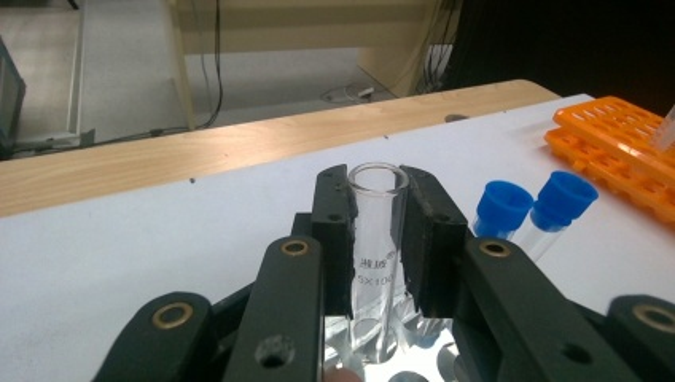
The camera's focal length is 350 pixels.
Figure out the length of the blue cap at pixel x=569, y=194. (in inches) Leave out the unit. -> 0.9
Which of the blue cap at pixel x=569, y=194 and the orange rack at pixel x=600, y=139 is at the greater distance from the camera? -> orange rack
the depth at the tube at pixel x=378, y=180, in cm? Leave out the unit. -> 10.5
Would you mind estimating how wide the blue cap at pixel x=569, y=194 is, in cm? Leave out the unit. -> 1.5
